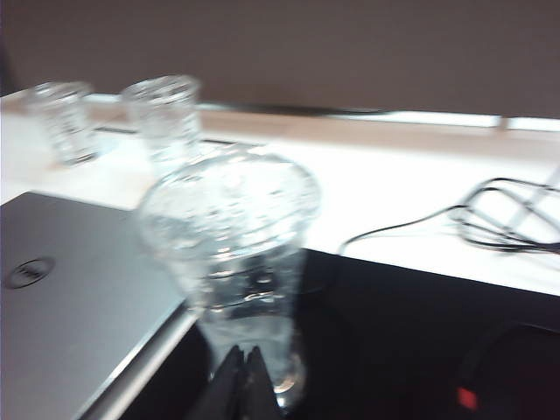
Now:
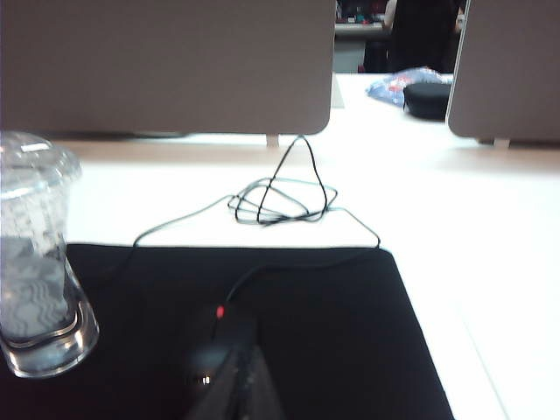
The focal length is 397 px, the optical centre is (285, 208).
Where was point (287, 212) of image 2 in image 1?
[534, 235]
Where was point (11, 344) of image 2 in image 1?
hidden
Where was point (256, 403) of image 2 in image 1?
on the gripper
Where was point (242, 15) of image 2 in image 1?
out of view
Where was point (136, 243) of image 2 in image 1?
[342, 250]
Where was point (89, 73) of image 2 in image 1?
[294, 44]
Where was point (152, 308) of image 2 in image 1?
[369, 356]
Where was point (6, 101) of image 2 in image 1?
[214, 73]
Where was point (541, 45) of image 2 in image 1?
out of view
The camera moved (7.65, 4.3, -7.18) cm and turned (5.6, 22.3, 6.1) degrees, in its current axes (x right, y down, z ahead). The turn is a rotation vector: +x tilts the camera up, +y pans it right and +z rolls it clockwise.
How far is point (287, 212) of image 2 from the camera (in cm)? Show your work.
In image 1: (534, 235)
Lens distortion: small
Without the rotation = (534, 235) rotated by (-5.6, -22.3, -6.1) degrees = (358, 253)
Parallax in x = 358 - 287 = 71 px
Pixels from centre = 358 - 285 = 73 px
Depth = (focal length * move right - pixels from centre * move ahead) / parallax = (397 * 7.65 - 73 * (-7.18)) / 71 = (3037.05 - (-524.14)) / 71 = 3561.19 / 71 = 50.2 cm
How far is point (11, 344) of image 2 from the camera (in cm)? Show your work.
In image 1: hidden, so can't triangulate
Depth ≈ 26.0 cm
